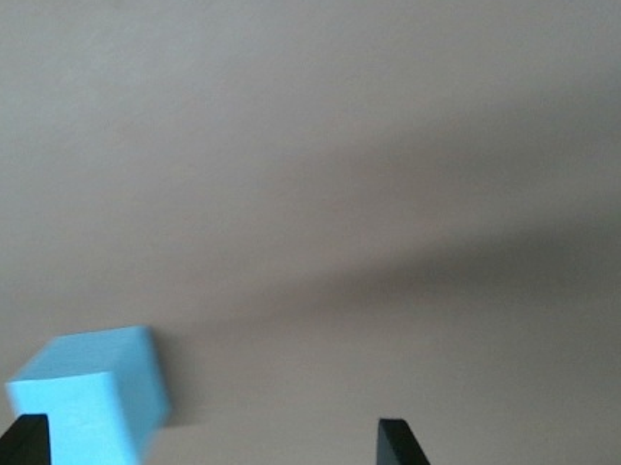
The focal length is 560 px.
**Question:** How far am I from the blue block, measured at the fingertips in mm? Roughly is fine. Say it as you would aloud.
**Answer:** One hundred thirty-five millimetres.

